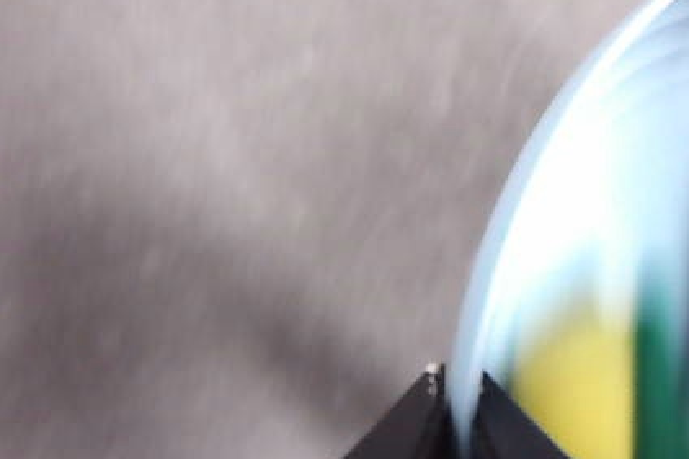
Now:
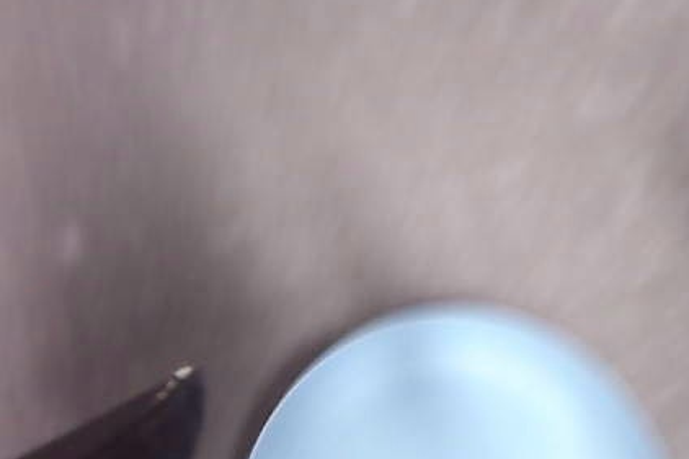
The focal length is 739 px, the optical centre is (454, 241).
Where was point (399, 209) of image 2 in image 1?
[154, 160]
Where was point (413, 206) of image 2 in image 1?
[173, 153]
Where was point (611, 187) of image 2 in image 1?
[416, 94]
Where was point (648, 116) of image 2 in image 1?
[452, 8]
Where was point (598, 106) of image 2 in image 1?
[391, 4]
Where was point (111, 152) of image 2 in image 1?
out of view
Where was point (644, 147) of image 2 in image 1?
[449, 44]
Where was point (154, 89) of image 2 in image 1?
out of view
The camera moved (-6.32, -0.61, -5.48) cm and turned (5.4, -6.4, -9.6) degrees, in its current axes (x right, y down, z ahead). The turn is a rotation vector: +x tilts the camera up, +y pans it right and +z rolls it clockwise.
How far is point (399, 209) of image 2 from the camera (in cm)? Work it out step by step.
Same point in image 1: (154, 160)
Lens distortion: small
Without the rotation = (154, 160) rotated by (-5.4, 6.4, 9.6) degrees = (259, 191)
Disparity in x = 259 - 399 = -140 px
Pixels from centre = 259 - 454 = -195 px
Depth = (focal length * move right - pixels from centre * move ahead) / disparity = (739 * (-6.32) - (-195) * (-5.48)) / (-140) = (-4670.48 - 1068.6) / (-140) = -5739.08 / (-140) = 41.0 cm
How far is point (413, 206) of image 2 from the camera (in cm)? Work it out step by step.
Same point in image 1: (173, 153)
Lens distortion: small
Without the rotation = (173, 153) rotated by (-5.4, 6.4, 9.6) degrees = (278, 188)
Disparity in x = 278 - 413 = -135 px
Pixels from centre = 278 - 454 = -176 px
Depth = (focal length * move right - pixels from centre * move ahead) / disparity = (739 * (-6.32) - (-176) * (-5.48)) / (-135) = (-4670.48 - 964.48) / (-135) = -5634.96 / (-135) = 41.7 cm
